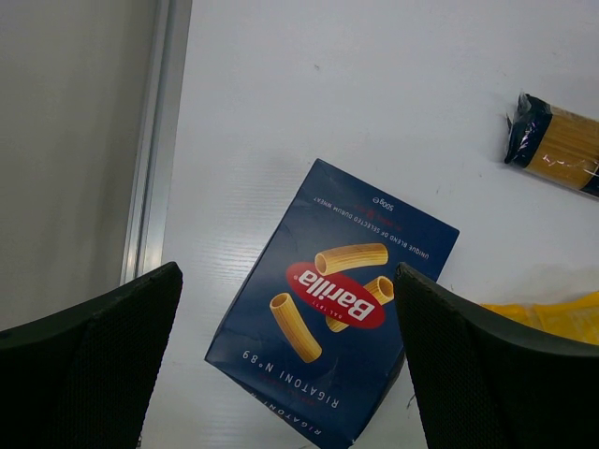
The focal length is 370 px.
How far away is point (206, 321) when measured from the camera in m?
0.368

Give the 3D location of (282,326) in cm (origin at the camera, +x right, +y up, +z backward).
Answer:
(-1.4, -8.0, -29.5)

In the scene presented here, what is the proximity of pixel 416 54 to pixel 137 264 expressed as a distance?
38.6 centimetres

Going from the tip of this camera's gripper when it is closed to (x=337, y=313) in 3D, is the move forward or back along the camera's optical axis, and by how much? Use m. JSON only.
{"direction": "forward", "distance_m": 0.147}

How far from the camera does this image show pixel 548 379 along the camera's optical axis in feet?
0.177

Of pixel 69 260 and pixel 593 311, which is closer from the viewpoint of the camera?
pixel 593 311

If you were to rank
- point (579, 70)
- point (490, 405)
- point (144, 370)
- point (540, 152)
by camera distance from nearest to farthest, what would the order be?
1. point (490, 405)
2. point (144, 370)
3. point (540, 152)
4. point (579, 70)

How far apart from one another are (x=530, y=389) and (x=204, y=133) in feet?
1.295

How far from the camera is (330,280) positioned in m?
0.299

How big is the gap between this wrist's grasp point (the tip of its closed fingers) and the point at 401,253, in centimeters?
17.6

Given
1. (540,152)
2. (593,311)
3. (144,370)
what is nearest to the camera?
(144,370)

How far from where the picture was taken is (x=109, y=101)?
0.409 m

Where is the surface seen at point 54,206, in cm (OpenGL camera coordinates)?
(-25.6, 2.3, -38.1)

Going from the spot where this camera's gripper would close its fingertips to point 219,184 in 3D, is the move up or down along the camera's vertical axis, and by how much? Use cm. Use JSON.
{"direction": "up", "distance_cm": 6.3}

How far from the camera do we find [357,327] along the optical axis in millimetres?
295

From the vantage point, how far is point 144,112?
420mm

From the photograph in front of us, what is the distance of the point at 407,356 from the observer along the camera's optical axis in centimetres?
12.7

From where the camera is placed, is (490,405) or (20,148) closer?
(490,405)

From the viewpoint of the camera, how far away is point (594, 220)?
382 mm

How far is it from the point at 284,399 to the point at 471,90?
37.5cm

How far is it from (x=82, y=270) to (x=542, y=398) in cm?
41.6

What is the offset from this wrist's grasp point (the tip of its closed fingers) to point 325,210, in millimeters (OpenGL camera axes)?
(27, 32, -158)

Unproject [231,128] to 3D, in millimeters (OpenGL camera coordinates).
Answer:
(-75, 109, -404)

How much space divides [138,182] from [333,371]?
0.283 metres

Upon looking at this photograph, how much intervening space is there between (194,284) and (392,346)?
202 mm

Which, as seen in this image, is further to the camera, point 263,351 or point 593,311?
point 593,311

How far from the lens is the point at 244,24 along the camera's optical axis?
0.427 metres
